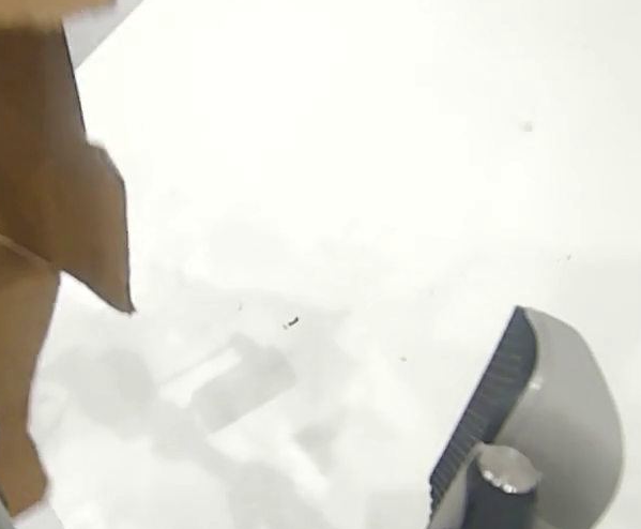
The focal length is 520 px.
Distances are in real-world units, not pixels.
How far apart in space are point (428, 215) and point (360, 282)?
0.215 feet

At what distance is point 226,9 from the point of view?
1.932ft

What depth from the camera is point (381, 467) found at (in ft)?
0.954

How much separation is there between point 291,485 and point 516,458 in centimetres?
23.7

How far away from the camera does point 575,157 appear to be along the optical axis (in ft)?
1.230

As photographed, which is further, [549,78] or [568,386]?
[549,78]

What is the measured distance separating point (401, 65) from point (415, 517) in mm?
351

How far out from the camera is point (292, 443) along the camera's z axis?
0.308 metres

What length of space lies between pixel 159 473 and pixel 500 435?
28.0 cm

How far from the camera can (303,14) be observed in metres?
0.541

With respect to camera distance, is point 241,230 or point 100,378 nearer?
point 100,378

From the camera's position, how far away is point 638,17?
42.6 centimetres

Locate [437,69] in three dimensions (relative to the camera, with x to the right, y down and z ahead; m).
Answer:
(0.093, -0.154, 0.451)

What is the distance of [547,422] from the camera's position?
89 millimetres

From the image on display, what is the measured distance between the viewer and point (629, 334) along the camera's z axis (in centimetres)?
30.6

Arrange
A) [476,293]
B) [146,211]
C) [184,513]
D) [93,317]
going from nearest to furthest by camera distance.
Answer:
1. [184,513]
2. [476,293]
3. [93,317]
4. [146,211]

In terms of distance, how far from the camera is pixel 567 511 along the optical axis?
0.274 feet

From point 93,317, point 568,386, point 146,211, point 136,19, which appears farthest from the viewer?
point 136,19

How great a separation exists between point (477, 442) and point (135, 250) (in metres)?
0.382

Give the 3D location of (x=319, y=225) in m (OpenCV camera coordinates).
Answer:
(0.003, -0.028, 0.394)

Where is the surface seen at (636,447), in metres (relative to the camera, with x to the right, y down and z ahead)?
(0.154, 0.090, 0.275)

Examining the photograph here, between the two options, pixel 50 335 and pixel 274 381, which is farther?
pixel 50 335

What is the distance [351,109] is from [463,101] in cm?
8.4
